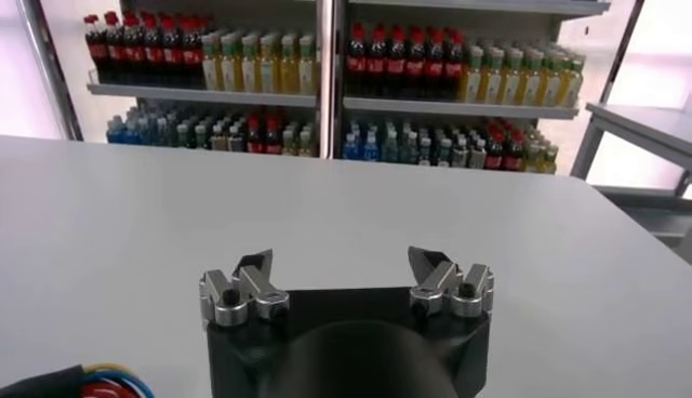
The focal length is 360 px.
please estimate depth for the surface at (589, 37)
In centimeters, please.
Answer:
Roughly 137.3 centimeters from the viewpoint.
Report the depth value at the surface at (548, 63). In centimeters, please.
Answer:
It's about 127.4 centimeters away.
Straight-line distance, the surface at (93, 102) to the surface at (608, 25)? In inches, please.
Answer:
Somewhere around 104.5 inches.
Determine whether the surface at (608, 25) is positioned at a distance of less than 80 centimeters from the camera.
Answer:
Nope
